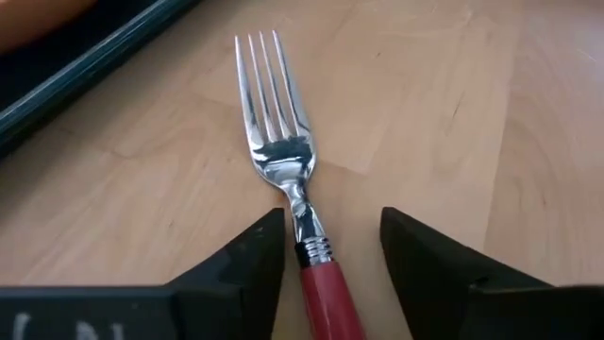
Which is at less depth: the red handle at (330, 293) or the spot at pixel (80, 51)?
Answer:
The red handle at (330, 293) is closest.
Give me the depth of the fork at (284, 156).
Answer:
It's 118 millimeters away.
Distance of the spot at pixel (152, 252) from the lens?
Answer:
Looks like 104 millimeters.
Looking at this photo, what's the depth of the spot at pixel (276, 180)?
Answer:
Roughly 112 millimeters.
Which of the two, the spot at pixel (413, 84) or the spot at pixel (258, 127), is further from the camera?
Answer:
I think the spot at pixel (413, 84).
Tell me how far it is between the fork at (284, 156) and the red handle at (330, 293).
Answer:
My estimate is 53 millimeters.
